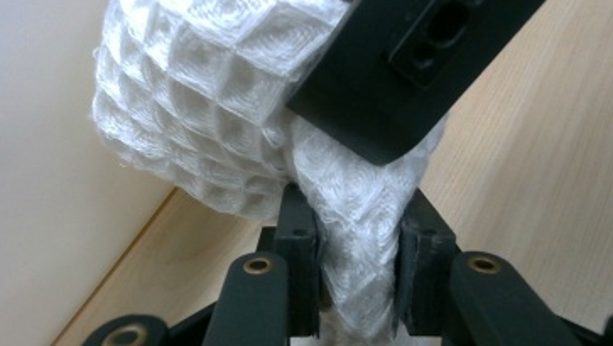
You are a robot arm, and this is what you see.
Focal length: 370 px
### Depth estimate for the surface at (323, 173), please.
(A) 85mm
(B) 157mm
(A) 85mm

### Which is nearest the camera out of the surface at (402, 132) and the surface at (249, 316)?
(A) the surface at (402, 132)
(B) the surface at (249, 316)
(B) the surface at (249, 316)

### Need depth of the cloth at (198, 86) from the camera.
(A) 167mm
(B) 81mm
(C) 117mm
(B) 81mm

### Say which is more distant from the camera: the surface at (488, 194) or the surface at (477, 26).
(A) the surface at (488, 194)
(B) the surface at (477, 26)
(A) the surface at (488, 194)

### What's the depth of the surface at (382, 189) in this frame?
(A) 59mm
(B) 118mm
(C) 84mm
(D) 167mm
(C) 84mm

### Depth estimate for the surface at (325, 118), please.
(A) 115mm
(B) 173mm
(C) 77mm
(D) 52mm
(C) 77mm

